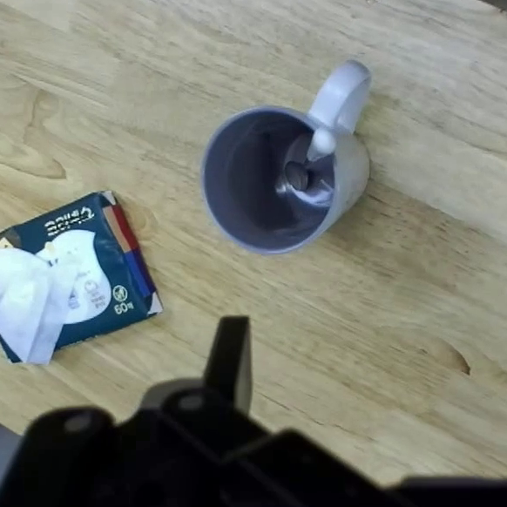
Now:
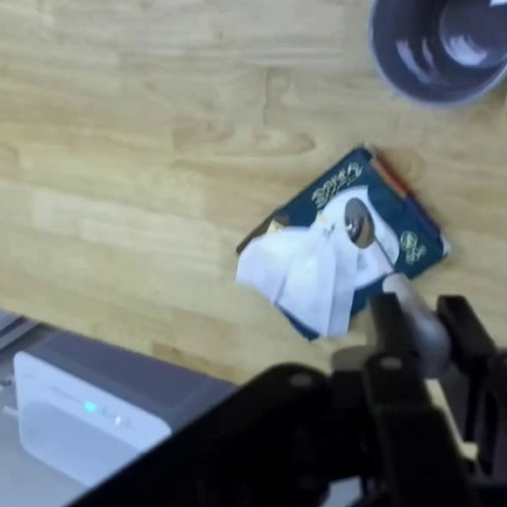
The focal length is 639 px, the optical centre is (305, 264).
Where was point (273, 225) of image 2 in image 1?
[4, 241]
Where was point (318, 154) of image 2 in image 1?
[66, 185]
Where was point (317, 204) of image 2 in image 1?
[48, 233]
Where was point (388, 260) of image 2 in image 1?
[97, 307]
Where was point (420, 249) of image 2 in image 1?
[127, 305]
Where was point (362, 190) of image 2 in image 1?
[90, 234]
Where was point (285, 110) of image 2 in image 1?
[45, 134]
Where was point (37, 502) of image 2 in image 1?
out of view
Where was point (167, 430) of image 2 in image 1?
out of view
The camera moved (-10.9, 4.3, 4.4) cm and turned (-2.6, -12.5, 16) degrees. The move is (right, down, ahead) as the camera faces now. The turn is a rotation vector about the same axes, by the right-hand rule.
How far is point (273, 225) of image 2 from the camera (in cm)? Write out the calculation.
In image 1: (4, 241)
Lens distortion: small
With the camera's turn undone = (4, 241) rotated by (2.6, 12.5, -16) degrees = (160, 274)
Parallax in x = 160 − 273 = -113 px
Pixels from centre = 160 − 305 = -145 px
Depth = (focal length × move right − pixels from centre × move ahead) / parallax = (639 × (-10.9) − (-145) × 4.4) / (-113) = (-6965.1 − (-638)) / (-113) = -6327.1 / (-113) = 56.0 cm
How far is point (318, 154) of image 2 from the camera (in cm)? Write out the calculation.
In image 1: (66, 185)
Lens distortion: small
With the camera's turn undone = (66, 185) rotated by (2.6, 12.5, -16) degrees = (197, 208)
Parallax in x = 197 − 318 = -121 px
Pixels from centre = 197 − 305 = -108 px
Depth = (focal length × move right − pixels from centre × move ahead) / parallax = (639 × (-10.9) − (-108) × 4.4) / (-121) = (-6965.1 − (-475.2)) / (-121) = -6489.9 / (-121) = 53.6 cm
